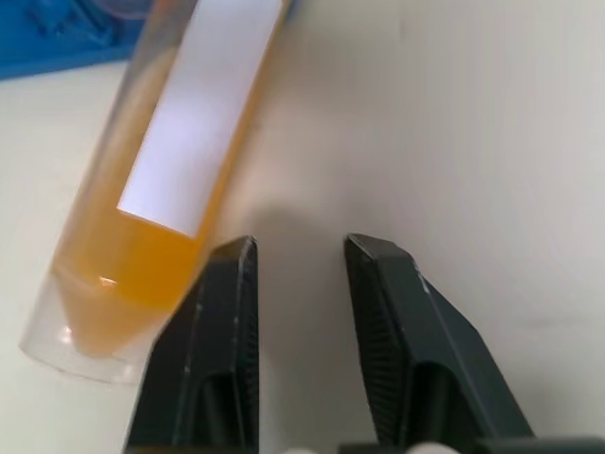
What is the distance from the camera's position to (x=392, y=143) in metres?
0.117

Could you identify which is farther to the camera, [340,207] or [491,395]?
[340,207]

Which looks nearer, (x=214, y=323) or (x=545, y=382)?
(x=214, y=323)

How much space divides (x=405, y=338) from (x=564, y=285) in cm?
5.5

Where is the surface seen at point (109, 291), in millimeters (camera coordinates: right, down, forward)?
(-37, 13, 92)

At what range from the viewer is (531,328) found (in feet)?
0.343

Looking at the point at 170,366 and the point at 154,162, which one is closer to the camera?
the point at 170,366

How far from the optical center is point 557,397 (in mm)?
100

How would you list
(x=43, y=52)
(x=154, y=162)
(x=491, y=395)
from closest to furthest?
1. (x=491, y=395)
2. (x=154, y=162)
3. (x=43, y=52)

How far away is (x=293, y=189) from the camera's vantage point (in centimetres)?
11.5

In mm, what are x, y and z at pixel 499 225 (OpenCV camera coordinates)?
(43, 0, 111)

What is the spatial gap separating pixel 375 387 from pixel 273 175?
2.20 inches

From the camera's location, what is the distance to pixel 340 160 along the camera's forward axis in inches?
4.59

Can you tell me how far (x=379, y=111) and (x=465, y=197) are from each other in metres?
0.028

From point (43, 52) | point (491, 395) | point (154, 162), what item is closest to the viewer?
point (491, 395)

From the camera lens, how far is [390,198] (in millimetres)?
114

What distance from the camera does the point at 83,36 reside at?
12.6 centimetres

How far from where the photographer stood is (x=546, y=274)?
0.108 m

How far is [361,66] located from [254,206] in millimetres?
43

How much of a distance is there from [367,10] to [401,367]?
0.310 ft

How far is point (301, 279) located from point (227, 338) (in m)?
0.042

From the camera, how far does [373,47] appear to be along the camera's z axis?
0.124 meters

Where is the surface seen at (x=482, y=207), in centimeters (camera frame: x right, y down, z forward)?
(3.9, -0.4, 11.3)
